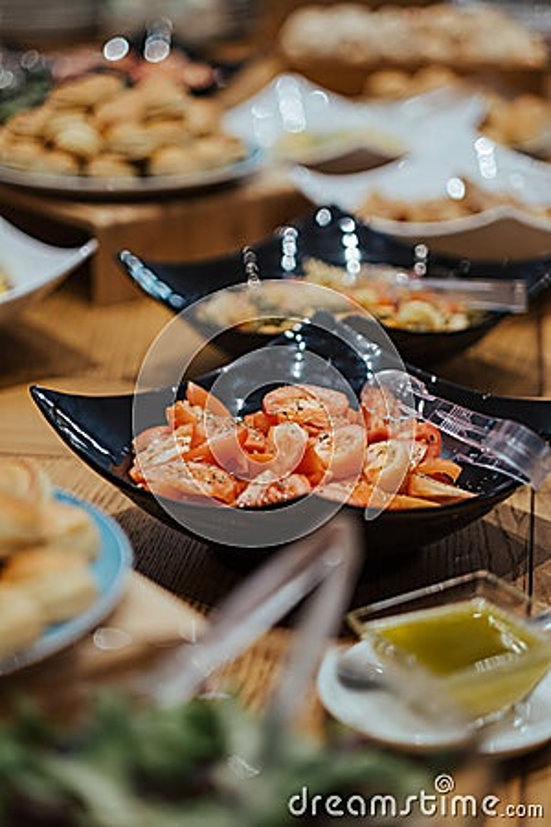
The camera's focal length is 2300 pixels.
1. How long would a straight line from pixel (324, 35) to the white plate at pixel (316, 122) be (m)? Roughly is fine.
0.3
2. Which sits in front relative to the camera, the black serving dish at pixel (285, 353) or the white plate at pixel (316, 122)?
black serving dish
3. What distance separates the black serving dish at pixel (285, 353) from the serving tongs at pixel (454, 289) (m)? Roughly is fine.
0.3
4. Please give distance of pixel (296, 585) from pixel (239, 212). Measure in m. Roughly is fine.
1.0
